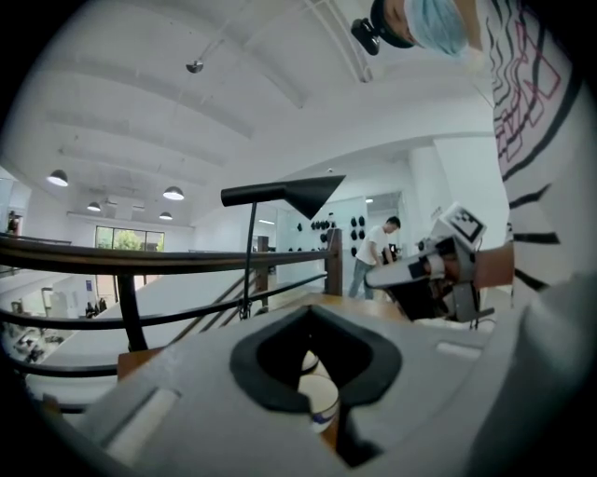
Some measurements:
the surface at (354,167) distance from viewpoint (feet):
11.1
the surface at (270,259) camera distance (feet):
2.4
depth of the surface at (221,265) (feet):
1.7
